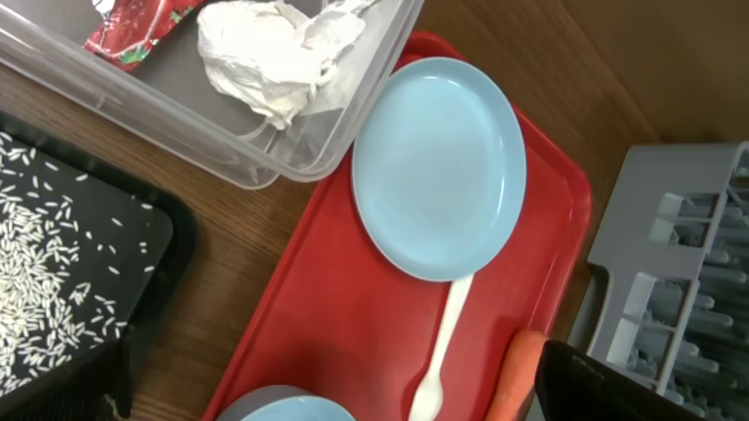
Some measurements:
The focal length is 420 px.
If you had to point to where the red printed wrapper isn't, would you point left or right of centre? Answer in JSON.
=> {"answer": "right"}
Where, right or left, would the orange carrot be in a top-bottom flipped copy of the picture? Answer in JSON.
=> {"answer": "right"}
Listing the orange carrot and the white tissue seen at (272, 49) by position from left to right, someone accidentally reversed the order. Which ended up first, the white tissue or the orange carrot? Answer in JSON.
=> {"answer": "the orange carrot"}
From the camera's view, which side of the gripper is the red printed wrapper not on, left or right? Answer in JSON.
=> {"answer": "right"}
